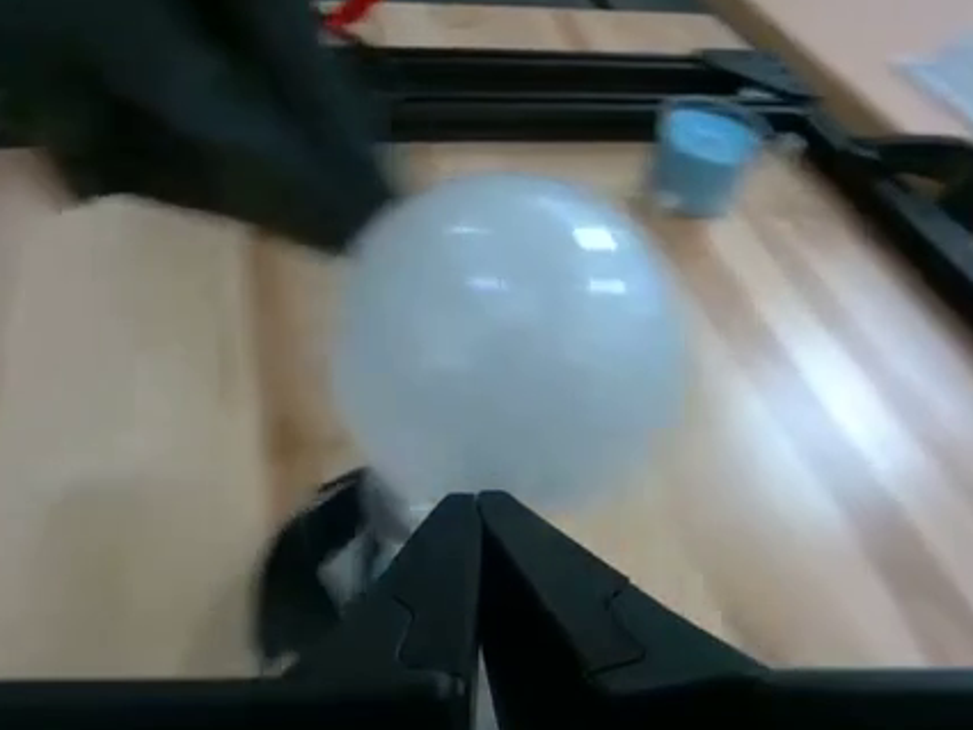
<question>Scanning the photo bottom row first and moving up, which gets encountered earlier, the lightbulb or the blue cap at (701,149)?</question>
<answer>The lightbulb</answer>
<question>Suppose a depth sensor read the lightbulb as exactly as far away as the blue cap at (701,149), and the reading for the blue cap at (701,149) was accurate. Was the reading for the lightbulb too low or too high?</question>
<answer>Too high</answer>
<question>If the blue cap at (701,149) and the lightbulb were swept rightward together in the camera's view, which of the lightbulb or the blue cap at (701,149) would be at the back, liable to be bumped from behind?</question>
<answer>The lightbulb</answer>
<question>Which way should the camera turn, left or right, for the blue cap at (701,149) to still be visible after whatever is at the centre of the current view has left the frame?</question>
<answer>Right</answer>
